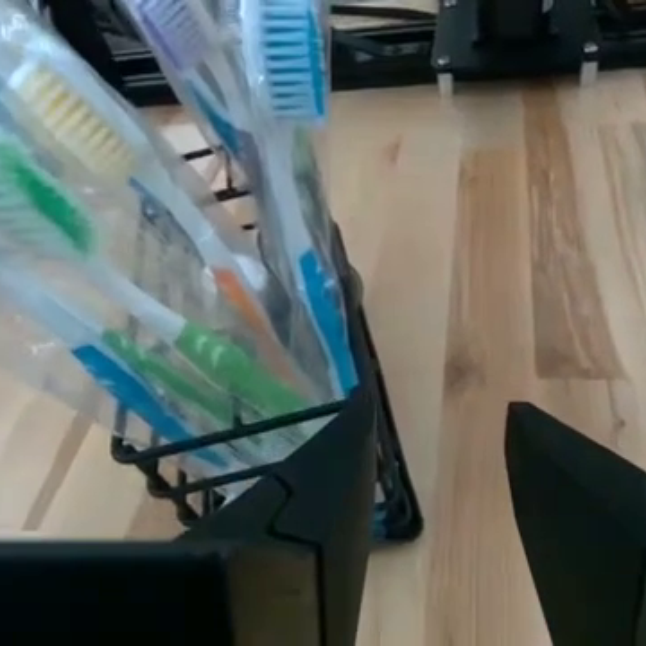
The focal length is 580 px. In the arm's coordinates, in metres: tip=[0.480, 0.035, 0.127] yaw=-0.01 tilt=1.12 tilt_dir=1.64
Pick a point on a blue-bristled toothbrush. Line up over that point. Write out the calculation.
Blue-bristled toothbrush: pixel (280, 74)
Going straight down, the gripper lands at: (471, 633)
Error right in the image: about -0.031 m
Error up in the image: about 0.075 m
Image right, in the arm's axes = (cos(yaw), sin(yaw)) = (cos(-0.01), sin(-0.01)) = (1.000, -0.010)
Image up, in the arm's axes = (-sin(yaw), cos(yaw)) = (0.010, 1.000)
Move = error right * image right + error up * image up = -0.031 * (1.000, -0.010) + 0.075 * (0.010, 1.000) = (-0.030, 0.075) m
Goal = tip + move = (0.480, 0.035) + (-0.030, 0.075) = (0.450, 0.110) m
Length of the move = sqrt((-0.030)^2 + 0.075^2) = 0.081 m
Already lined up (within 0.02 m)? 0.081 >= 0.02, so no
